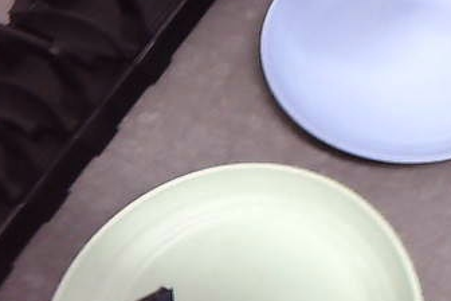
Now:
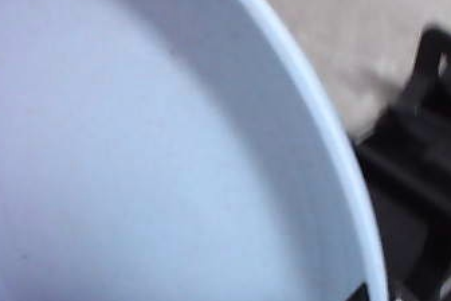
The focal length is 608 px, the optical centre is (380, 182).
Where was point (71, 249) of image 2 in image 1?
out of view
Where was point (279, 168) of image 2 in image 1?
out of view
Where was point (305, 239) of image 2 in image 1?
out of view
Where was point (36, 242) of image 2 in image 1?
out of view
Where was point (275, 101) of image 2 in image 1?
out of view
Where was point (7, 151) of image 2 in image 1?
out of view
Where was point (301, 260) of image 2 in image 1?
out of view
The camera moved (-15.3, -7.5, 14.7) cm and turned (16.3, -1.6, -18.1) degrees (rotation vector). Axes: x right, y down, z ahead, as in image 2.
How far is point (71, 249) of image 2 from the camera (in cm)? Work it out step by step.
Same point in image 1: out of view, so can't triangulate
Estimated depth ≈ 16.5 cm
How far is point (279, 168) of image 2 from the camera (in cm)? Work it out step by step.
Same point in image 1: out of view, so can't triangulate
Estimated depth ≈ 13.8 cm
